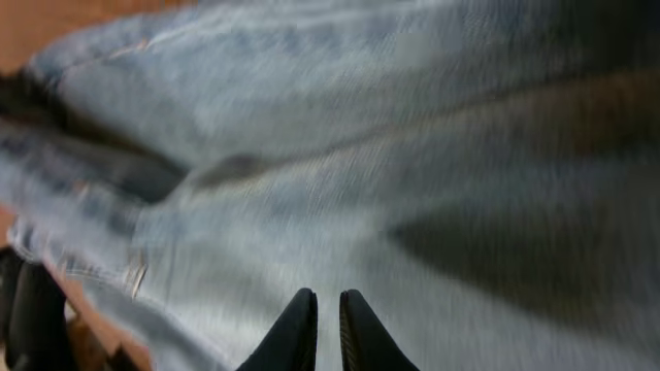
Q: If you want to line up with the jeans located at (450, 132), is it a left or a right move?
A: right
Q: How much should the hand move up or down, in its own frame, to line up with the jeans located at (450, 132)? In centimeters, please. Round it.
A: up: 4
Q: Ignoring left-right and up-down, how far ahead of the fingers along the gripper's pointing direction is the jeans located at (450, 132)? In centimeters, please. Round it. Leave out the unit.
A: 2
